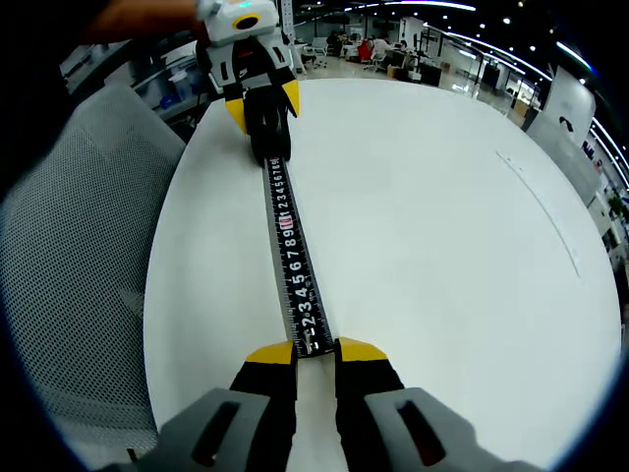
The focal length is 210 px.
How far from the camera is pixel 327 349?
10.8cm

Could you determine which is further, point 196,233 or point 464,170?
point 464,170

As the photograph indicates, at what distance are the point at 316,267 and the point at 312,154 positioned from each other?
0.490ft

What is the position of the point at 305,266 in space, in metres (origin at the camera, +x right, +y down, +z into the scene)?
(-0.009, 0.016, 0.141)

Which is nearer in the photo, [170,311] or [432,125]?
[170,311]

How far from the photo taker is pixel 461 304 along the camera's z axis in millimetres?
133

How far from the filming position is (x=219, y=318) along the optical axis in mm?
135

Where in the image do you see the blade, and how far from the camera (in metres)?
(292, 252), 0.150 metres

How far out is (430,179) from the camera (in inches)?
8.32

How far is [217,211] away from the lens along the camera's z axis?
0.19 meters

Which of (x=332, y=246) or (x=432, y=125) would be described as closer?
(x=332, y=246)

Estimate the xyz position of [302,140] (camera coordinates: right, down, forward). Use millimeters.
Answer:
(-21, -140, 257)

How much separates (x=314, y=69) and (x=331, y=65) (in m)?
0.52

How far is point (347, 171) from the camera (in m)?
0.22

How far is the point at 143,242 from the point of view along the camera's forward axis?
18.9 centimetres

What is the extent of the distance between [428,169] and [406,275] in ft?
0.51

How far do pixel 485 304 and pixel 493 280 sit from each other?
30 millimetres

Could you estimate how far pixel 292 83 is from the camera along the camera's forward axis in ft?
0.62
